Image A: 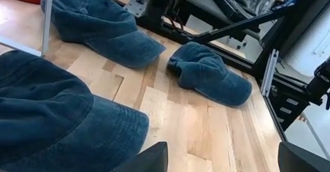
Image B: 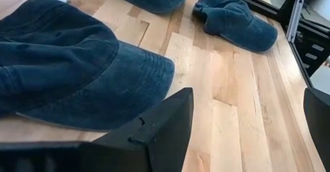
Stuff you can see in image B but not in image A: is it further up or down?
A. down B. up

A

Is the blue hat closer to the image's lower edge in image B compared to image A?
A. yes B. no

B

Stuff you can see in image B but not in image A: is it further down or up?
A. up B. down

B

